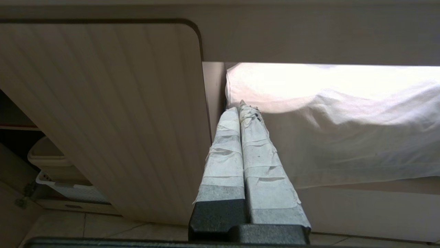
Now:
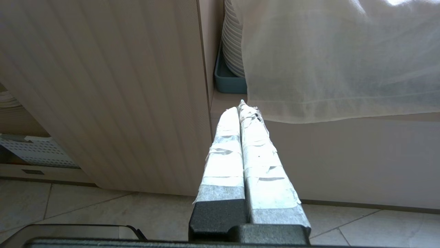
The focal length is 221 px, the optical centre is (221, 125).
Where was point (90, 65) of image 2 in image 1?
[137, 157]
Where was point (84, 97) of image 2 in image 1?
[129, 171]
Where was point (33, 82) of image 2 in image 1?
[94, 162]
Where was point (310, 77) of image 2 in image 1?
[286, 161]
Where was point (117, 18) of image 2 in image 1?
[160, 140]
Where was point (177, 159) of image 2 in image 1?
[192, 205]
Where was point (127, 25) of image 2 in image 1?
[165, 143]
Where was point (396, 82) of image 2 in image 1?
[346, 162]
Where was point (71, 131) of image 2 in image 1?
[114, 187]
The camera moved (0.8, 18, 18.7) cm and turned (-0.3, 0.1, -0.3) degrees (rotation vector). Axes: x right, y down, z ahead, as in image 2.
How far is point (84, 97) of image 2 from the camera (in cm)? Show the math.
In image 1: (129, 171)
Lens distortion: small
With the camera's turn undone = (129, 171) rotated by (0.3, -0.1, 0.3) degrees = (128, 169)
Shift in y = 169 - 97 = 72 px
Pixels from centre = 169 - 125 = 44 px
Depth = (focal length * move down - pixels from centre * move ahead) / shift = (221 * 18 - 44 * 18.7) / 72 = (3978 - 822.8) / 72 = 3155.2 / 72 = 43.8 cm
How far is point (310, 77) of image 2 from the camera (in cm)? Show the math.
In image 1: (286, 161)
Lens distortion: small
With the camera's turn undone = (286, 161) rotated by (0.3, -0.1, 0.3) degrees = (285, 160)
Shift in y = 160 - 77 = 83 px
Pixels from centre = 160 - 125 = 35 px
Depth = (focal length * move down - pixels from centre * move ahead) / shift = (221 * 18 - 35 * 18.7) / 83 = (3978 - 654.5) / 83 = 3323.5 / 83 = 40.0 cm
